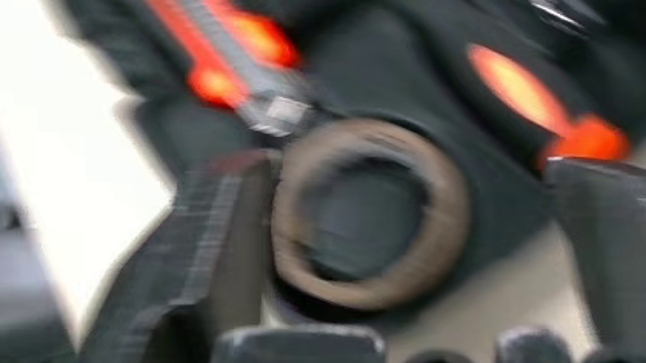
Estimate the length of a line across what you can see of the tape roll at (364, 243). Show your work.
Physical size ≈ 5.2 cm
Endpoints: (349, 309), (392, 123)
Size in pixels = √((392 − 349)² + (309 − 123)²) = 191 px
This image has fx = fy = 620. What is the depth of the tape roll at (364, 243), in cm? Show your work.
Distance from the camera = focal length × physical size / size in pixels = 620 × 5.2 / 191 = 16.9 cm
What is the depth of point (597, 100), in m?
0.17
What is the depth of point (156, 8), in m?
0.20
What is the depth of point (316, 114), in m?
0.18
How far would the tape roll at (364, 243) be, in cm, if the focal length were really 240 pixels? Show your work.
Distance from the camera = focal length × physical size / size in pixels = 240 × 5.2 / 191 = 6.5 cm
